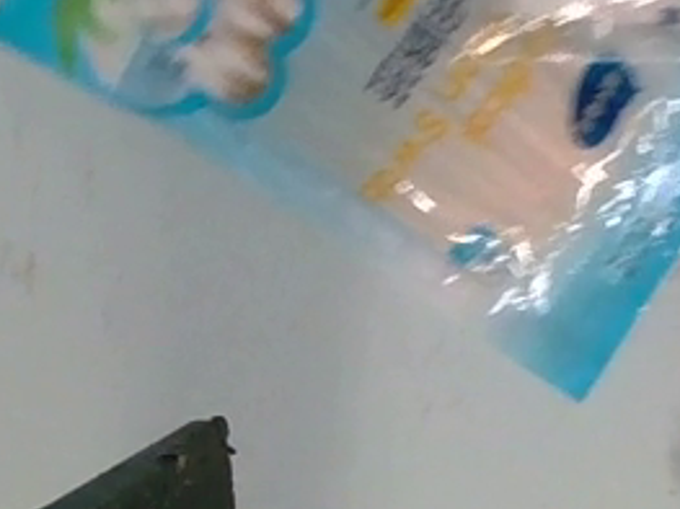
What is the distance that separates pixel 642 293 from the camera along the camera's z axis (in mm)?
300

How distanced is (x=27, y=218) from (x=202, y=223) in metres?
0.043

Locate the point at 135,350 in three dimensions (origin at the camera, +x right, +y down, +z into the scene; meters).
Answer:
(-0.052, 0.026, 0.308)

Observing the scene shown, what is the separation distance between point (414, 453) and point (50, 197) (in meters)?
0.118

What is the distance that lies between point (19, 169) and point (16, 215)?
0.012 meters

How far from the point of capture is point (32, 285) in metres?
0.303

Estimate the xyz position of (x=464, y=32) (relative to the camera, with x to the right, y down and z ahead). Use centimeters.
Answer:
(3.1, -5.4, 27.1)

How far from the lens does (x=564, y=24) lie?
271 millimetres

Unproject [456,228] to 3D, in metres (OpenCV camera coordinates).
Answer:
(0.031, -0.007, 0.291)

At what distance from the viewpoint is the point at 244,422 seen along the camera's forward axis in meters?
0.313

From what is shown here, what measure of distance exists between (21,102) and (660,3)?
15.9cm

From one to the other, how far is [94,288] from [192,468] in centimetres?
17.4

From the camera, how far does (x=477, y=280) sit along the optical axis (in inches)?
11.73

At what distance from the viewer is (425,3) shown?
0.268 m

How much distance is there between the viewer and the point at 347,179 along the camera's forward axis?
0.934 ft

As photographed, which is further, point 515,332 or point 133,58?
point 515,332

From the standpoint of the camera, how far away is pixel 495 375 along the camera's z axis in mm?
309

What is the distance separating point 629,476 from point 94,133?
0.175 meters

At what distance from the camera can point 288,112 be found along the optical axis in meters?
0.277
